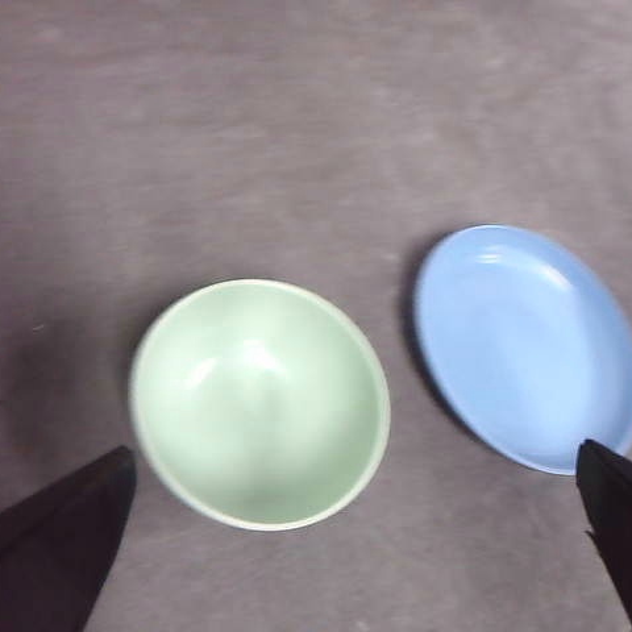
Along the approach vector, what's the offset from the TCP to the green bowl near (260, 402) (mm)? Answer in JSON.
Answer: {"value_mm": 223}
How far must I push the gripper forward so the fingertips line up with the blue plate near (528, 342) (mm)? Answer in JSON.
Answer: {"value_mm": 335}
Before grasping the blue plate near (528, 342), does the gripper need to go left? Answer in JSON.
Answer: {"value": false}
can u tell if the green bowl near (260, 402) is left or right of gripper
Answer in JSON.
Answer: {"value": "left"}
